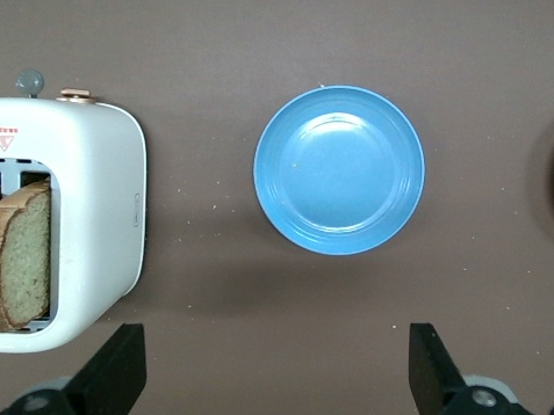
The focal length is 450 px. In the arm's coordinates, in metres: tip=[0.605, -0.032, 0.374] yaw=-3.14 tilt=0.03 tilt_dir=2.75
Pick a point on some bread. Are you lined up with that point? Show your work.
Bread: pixel (13, 239)
Spot straight below the gripper: (290, 184)
Error right in the image ≈ -0.205 m
Error up in the image ≈ -0.008 m
Image right, in the arm's axes = (cos(yaw), sin(yaw)) = (cos(-3.14), sin(-3.14)) = (-1.000, -0.002)
Image up, in the arm's axes = (-sin(yaw), cos(yaw)) = (0.002, -1.000)
Move = error right * image right + error up * image up = -0.205 * (-1.000, -0.002) + (-0.008) * (0.002, -1.000) = (0.205, 0.008) m
Target = tip + move = (0.605, -0.032) + (0.205, 0.008) = (0.810, -0.024) m
Distance to move = sqrt(0.205^2 + 0.008^2) = 0.205 m
Lined up (within 0.02 m)? 0.205 >= 0.02, so no
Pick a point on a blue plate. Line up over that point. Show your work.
Blue plate: pixel (340, 158)
Spot straight below the gripper: (290, 184)
Error right in the image ≈ 0.062 m
Error up in the image ≈ 0.030 m
Image right, in the arm's axes = (cos(yaw), sin(yaw)) = (cos(-3.14), sin(-3.14)) = (-1.000, -0.002)
Image up, in the arm's axes = (-sin(yaw), cos(yaw)) = (0.002, -1.000)
Move = error right * image right + error up * image up = 0.062 * (-1.000, -0.002) + 0.030 * (0.002, -1.000) = (-0.062, -0.030) m
Target = tip + move = (0.605, -0.032) + (-0.062, -0.030) = (0.543, -0.062) m
Distance to move = sqrt((-0.062)^2 + (-0.030)^2) = 0.069 m
Lined up to begin with (within 0.02 m)? 0.069 >= 0.02, so no
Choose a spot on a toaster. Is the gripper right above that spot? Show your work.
Toaster: pixel (9, 142)
Spot straight below the gripper: (290, 184)
Error right in the image ≈ -0.231 m
Error up in the image ≈ 0.064 m
Image right, in the arm's axes = (cos(yaw), sin(yaw)) = (cos(-3.14), sin(-3.14)) = (-1.000, -0.002)
Image up, in the arm's axes = (-sin(yaw), cos(yaw)) = (0.002, -1.000)
Move = error right * image right + error up * image up = -0.231 * (-1.000, -0.002) + 0.064 * (0.002, -1.000) = (0.231, -0.064) m
Target = tip + move = (0.605, -0.032) + (0.231, -0.064) = (0.836, -0.096) m
Distance to move = sqrt(0.231^2 + (-0.064)^2) = 0.240 m
Lined up (within 0.02 m)? 0.240 >= 0.02, so no
